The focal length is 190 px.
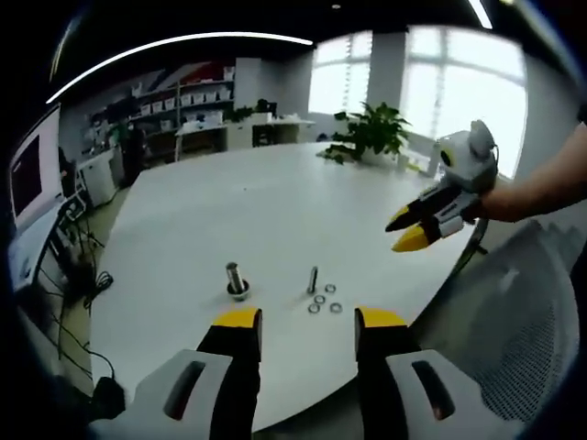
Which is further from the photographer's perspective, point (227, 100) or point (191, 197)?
point (227, 100)

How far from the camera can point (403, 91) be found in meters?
1.965

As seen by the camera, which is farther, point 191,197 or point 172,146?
point 172,146

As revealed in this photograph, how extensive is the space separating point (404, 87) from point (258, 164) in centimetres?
250.2

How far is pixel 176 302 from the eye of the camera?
10.07 inches

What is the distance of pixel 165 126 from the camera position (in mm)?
3403

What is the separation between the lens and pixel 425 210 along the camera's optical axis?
24.2 centimetres

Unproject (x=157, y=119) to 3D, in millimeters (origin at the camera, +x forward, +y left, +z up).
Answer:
(3187, 3624, 2536)

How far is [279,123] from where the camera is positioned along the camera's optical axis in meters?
2.834

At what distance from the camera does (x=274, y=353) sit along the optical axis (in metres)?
0.219

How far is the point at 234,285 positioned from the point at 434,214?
29.8 centimetres

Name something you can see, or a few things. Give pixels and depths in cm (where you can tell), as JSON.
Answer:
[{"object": "thin threaded stud", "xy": [314, 280], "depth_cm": 29.1}, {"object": "white table", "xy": [275, 203], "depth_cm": 55.4}, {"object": "potted plant", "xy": [371, 131], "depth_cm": 86.3}, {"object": "grey mesh chair", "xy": [500, 312]}]

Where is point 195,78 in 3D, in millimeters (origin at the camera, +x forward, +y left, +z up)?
(3252, 2751, 3637)

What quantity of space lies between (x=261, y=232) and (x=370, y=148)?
737mm

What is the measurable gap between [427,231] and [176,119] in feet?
17.488

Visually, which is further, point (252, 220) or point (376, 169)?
point (376, 169)

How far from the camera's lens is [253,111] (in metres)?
2.847

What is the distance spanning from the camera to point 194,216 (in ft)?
1.532
